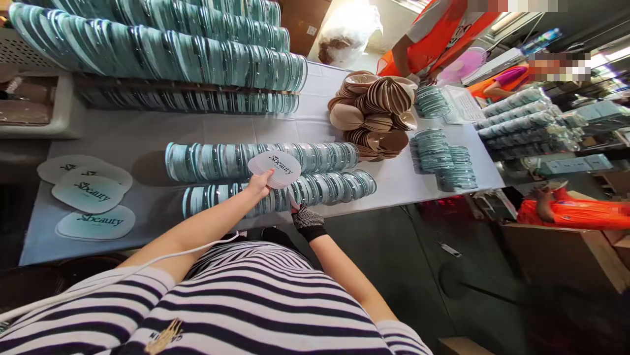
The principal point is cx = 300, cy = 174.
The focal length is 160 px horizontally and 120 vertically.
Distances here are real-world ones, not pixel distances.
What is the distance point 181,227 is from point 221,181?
0.326 meters

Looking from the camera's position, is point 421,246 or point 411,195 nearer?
point 411,195

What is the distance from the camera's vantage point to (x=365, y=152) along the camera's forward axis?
73.6cm

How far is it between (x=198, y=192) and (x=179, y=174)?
92mm

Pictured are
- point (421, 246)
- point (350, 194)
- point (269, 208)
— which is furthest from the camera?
point (421, 246)

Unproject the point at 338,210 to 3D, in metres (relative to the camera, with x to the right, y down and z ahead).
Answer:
(0.170, 0.213, 0.686)

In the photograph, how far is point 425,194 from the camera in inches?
34.56

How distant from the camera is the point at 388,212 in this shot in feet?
5.768

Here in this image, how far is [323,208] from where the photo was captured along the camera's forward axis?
683 millimetres

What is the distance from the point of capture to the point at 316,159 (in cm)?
61.8

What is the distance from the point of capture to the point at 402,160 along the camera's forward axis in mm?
926

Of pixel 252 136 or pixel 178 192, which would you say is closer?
pixel 178 192

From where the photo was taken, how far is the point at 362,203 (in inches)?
28.85

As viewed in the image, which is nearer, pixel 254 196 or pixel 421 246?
pixel 254 196

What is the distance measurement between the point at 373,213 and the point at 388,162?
1.079 meters

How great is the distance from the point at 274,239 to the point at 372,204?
847mm

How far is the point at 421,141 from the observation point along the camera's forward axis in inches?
38.98

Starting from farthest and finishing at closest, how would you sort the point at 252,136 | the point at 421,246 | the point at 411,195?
the point at 421,246 > the point at 411,195 > the point at 252,136

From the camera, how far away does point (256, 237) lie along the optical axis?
1201mm

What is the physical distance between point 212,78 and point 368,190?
759 millimetres

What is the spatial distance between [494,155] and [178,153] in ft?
7.992

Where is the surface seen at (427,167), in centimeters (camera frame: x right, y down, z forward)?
(77.3, -5.4, 94.3)

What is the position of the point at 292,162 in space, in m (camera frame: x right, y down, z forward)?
(-0.024, -0.053, 0.508)
